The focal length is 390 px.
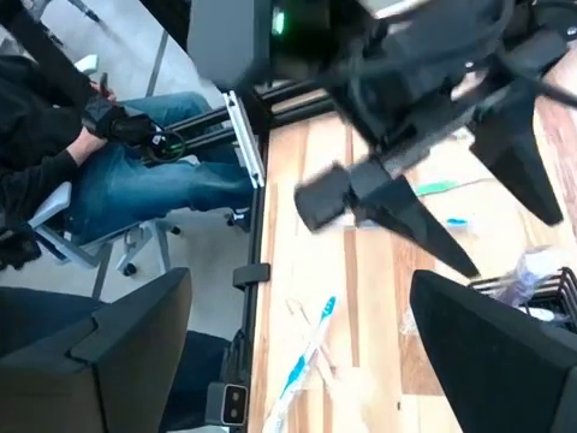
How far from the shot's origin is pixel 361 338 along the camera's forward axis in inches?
17.86

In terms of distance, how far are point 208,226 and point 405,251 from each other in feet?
4.738

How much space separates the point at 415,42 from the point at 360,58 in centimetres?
4.7

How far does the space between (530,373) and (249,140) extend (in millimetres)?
568

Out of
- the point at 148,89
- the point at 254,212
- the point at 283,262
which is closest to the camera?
the point at 283,262

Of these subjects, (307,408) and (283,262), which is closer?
(307,408)

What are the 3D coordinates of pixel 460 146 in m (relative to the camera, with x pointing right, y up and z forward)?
(0.213, 0.087, 0.495)

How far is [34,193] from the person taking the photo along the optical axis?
107.3 cm

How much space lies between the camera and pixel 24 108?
115.9 centimetres

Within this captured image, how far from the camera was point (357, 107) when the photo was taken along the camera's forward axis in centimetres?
24.1

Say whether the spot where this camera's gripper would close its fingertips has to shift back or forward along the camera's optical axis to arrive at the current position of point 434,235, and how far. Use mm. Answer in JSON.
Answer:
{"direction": "forward", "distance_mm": 118}

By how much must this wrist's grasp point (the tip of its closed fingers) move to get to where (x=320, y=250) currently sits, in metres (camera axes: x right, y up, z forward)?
(0.038, -0.027, 0.415)

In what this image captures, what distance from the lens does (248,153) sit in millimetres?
609

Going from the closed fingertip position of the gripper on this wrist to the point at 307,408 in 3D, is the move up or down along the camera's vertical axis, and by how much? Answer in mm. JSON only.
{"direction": "down", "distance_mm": 201}

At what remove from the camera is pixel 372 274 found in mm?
479

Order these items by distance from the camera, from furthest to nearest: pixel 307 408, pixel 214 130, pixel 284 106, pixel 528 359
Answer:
1. pixel 214 130
2. pixel 284 106
3. pixel 307 408
4. pixel 528 359

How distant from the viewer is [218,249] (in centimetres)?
173.2

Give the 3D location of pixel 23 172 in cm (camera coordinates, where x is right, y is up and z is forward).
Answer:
(-76.6, 12.7, 107.6)

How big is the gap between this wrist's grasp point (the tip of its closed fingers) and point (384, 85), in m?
0.155

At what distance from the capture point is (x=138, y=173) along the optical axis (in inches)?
46.22

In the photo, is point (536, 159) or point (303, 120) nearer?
point (536, 159)

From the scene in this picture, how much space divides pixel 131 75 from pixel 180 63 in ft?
1.662

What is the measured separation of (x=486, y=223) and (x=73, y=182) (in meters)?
1.178

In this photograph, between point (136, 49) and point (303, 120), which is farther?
point (136, 49)

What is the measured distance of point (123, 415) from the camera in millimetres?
66

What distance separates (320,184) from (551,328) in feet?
0.516

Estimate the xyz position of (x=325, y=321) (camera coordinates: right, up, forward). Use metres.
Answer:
(0.044, -0.128, 0.477)
